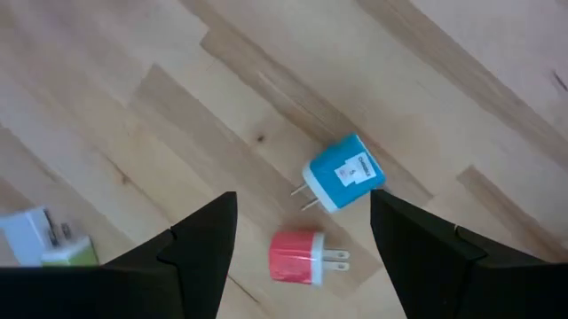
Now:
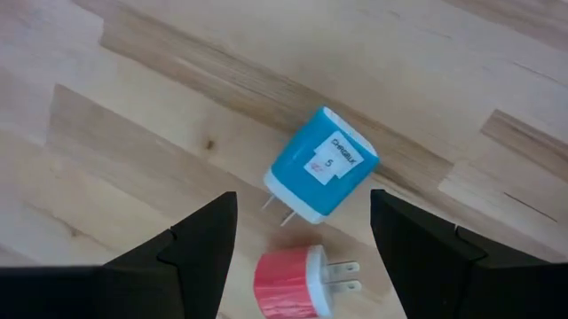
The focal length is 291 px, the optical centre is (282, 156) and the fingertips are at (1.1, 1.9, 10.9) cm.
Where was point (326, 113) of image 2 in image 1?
[358, 138]
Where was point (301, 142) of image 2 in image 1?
[336, 153]
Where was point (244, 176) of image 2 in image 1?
[279, 167]
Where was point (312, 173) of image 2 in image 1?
[339, 176]
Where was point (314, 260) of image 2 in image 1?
[318, 242]
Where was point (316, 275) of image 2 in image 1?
[318, 253]
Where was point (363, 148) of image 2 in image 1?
[377, 167]
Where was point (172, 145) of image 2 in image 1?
[230, 131]
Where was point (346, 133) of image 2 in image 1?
[368, 154]
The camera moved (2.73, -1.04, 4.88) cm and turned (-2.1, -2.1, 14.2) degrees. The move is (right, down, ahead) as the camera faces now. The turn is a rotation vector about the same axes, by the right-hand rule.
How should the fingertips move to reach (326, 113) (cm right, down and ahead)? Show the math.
Match in image 1: (358, 138)
Lens distortion: small
With the camera's turn undone = (358, 138) rotated by (2.1, 2.1, -14.2) degrees = (362, 107)
Shift in x = 362 − 326 = 36 px
Pixels from centre = 362 − 282 = 80 px
Depth = (focal length × move right − pixels from centre × move ahead) / shift = (291 × 2.73 − 80 × 4.88) / 36 = (794.43 − 390.4) / 36 = 404.03 / 36 = 11.2 cm
Right of the camera = (x − centre x) × depth / focal length = (326 − 282) × 11.2 / 291 = 1.7 cm
Down from the camera = (y − centre y) × depth / focal length = (113 − 156) × 11.2 / 291 = -1.7 cm
From the fingertips = (right, down, depth) − fingertips = (1.7, -1.7, 11.2) − (1.1, 1.9, 10.9) = (0.6, -3.6, 0.3) cm
Would closing now pinch that exact spot? no
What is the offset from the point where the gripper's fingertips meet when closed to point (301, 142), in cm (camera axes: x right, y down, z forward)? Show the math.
Match in image 1: (336, 153)
Lens distortion: small
With the camera's turn undone = (336, 153) rotated by (2.1, 2.1, -14.2) degrees = (343, 128)
Shift in x = 343 − 301 = 42 px
Pixels from centre = 343 − 282 = 61 px
Depth = (focal length × move right − pixels from centre × move ahead) / shift = (291 × 2.73 − 61 × 4.88) / 42 = (794.43 − 297.68) / 42 = 496.75 / 42 = 11.8 cm
Right of the camera = (x − centre x) × depth / focal length = (301 − 282) × 11.8 / 291 = 0.8 cm
Down from the camera = (y − centre y) × depth / focal length = (142 − 156) × 11.8 / 291 = -0.6 cm
From the fingertips = (right, down, depth) − fingertips = (0.8, -0.6, 11.8) − (1.1, 1.9, 10.9) = (-0.3, -2.5, 0.9) cm
Would closing now pinch that exact spot? no
